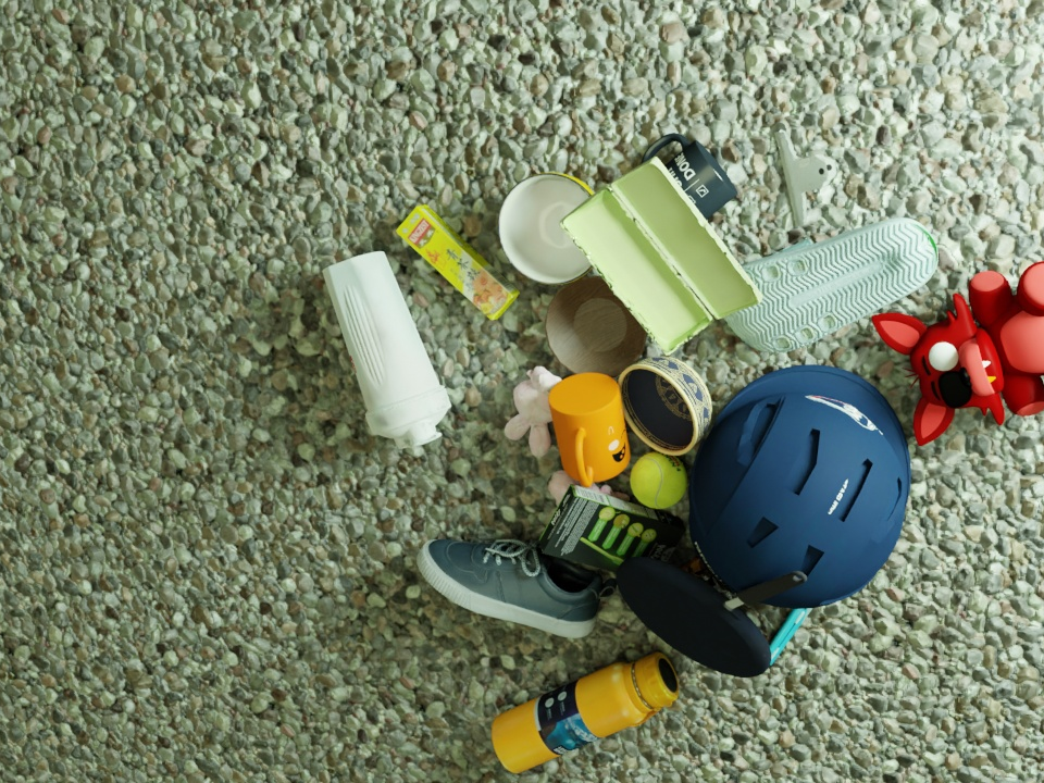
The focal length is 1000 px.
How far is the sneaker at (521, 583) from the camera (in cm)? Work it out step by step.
Edge pixels: (418, 556), (600, 605)
Real size across the line of sight ≈ 22.2 cm
Size in the image = √((600 - 418)² + (605 - 556)²) = 188 px
Distance = focal length × real size / size in the image = 1000 × 22.2 / 188 = 118.1 cm
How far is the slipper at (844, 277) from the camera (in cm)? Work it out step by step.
Edge pixels: (727, 324), (935, 241)
Real size across the line of sight ≈ 23.4 cm
Size in the image = √((935 - 727)² + (324 - 241)²) = 224 px
Distance = focal length × real size / size in the image = 1000 × 23.4 / 224 = 104.5 cm
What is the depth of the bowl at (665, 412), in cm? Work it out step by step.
Edge pixels: (666, 356), (666, 455)
Real size across the line of sight ≈ 10.9 cm
Size in the image = 455 - 356 = 99 px
Distance = focal length × real size / size in the image = 1000 × 10.9 / 99 = 110.1 cm
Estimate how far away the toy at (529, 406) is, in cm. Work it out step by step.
Edge pixels: (550, 371), (531, 453)
Real size across the line of sight ≈ 9.6 cm
Size in the image = √((550 - 531)² + (453 - 371)²) = 84 px
Distance = focal length × real size / size in the image = 1000 × 9.6 / 84 = 114.3 cm
